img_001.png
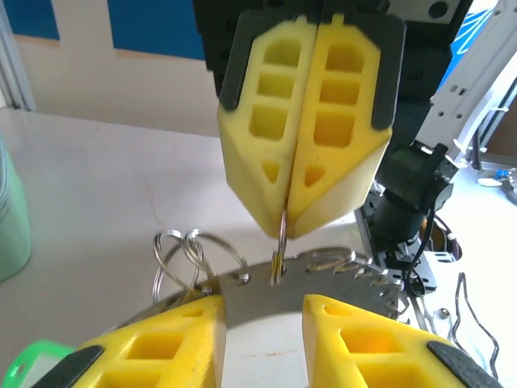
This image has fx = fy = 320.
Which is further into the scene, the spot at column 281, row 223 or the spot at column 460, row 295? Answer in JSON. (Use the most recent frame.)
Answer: {"result": "spot at column 460, row 295"}
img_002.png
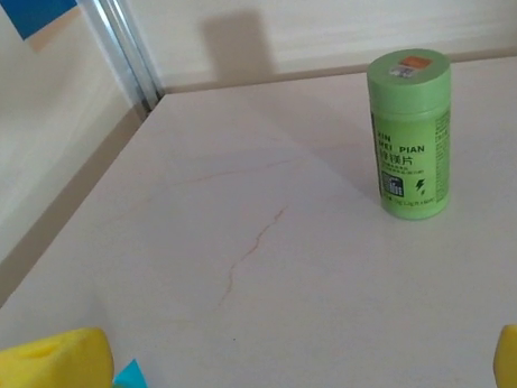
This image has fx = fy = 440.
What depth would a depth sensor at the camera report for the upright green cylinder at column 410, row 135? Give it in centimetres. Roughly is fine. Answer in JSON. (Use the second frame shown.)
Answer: {"result_cm": 26}
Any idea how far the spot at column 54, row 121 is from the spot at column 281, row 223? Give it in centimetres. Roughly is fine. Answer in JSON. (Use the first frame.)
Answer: {"result_cm": 70}
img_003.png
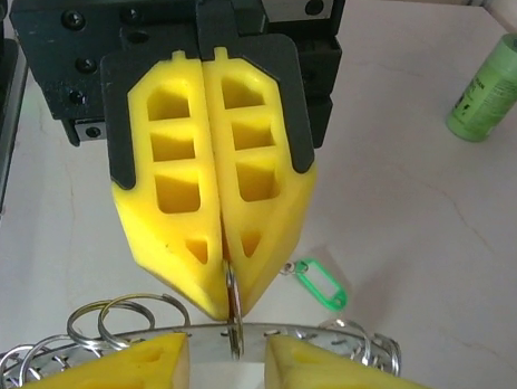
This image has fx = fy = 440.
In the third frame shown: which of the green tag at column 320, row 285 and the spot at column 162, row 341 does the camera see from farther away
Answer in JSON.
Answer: {"result": "green tag at column 320, row 285"}
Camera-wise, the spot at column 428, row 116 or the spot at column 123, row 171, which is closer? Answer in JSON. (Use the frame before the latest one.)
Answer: {"result": "spot at column 428, row 116"}
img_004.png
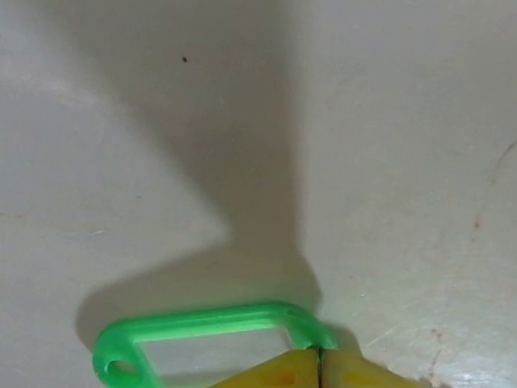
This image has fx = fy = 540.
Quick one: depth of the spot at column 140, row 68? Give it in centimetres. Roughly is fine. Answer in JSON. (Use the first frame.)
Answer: {"result_cm": 67}
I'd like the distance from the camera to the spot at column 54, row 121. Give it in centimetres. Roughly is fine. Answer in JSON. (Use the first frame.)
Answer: {"result_cm": 63}
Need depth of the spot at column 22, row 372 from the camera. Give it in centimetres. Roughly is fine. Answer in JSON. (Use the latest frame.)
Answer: {"result_cm": 12}
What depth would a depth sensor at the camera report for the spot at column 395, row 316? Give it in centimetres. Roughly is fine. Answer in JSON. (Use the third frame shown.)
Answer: {"result_cm": 35}
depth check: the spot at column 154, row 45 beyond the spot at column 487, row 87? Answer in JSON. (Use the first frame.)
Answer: {"result": true}
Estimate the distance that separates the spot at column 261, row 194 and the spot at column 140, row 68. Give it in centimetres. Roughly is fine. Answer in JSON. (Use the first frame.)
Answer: {"result_cm": 69}
